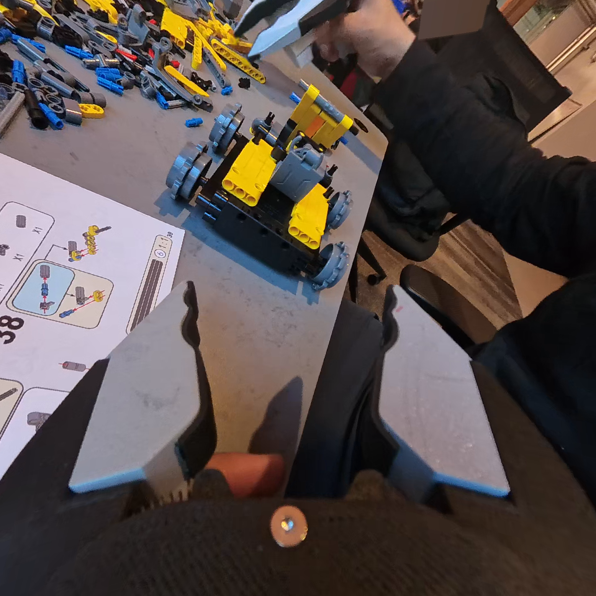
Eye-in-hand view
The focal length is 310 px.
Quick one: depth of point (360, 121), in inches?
Close to 23 inches.
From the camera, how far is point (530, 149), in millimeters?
About 410 millimeters.
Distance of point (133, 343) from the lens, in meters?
0.09 meters from the camera.
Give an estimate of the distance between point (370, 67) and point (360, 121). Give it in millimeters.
Around 192 millimeters.
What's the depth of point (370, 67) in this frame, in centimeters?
Its depth is about 40 centimeters.
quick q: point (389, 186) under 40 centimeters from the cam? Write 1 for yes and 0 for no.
0
